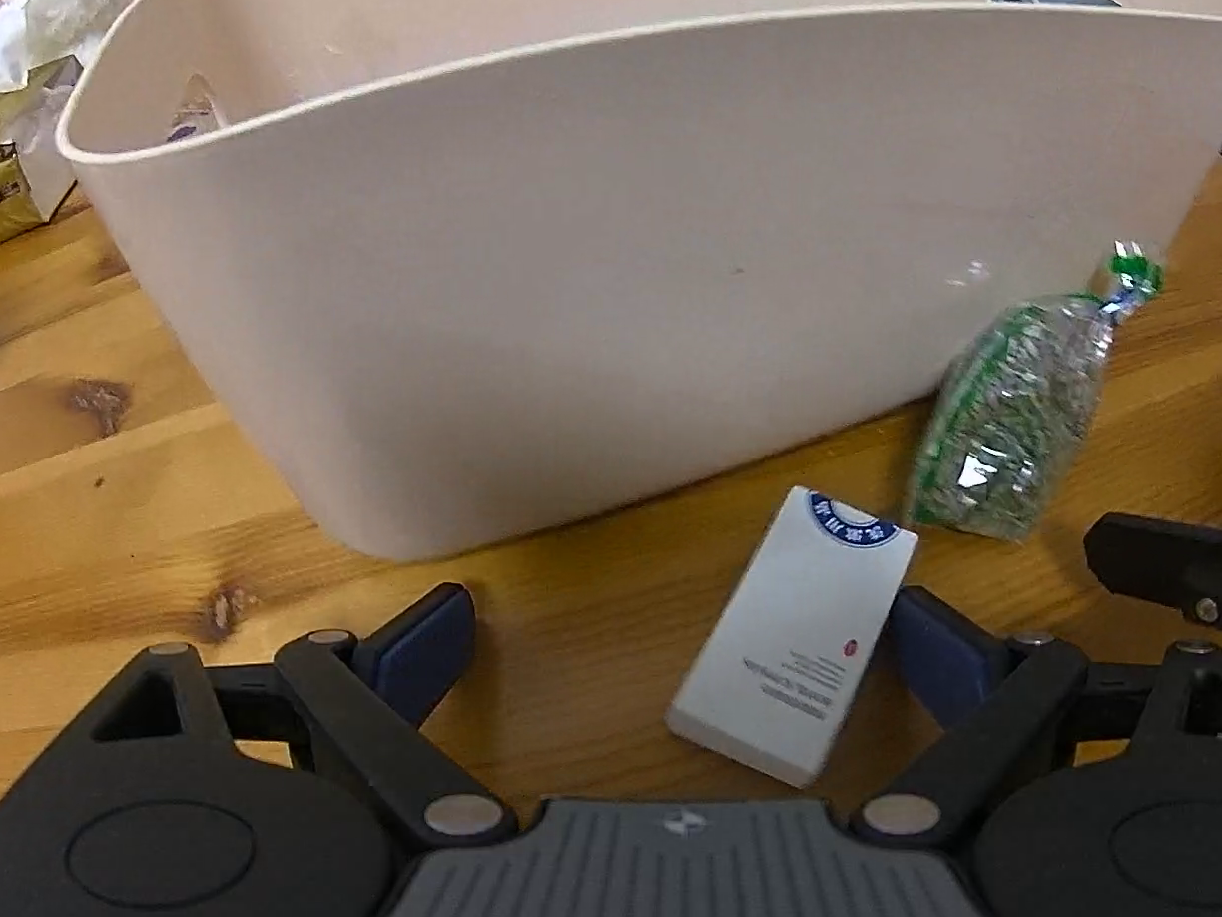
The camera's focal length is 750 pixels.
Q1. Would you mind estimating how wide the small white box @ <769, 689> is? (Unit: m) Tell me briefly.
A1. I'd put it at 0.031 m.

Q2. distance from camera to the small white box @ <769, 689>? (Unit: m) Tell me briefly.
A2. 0.138 m or so.

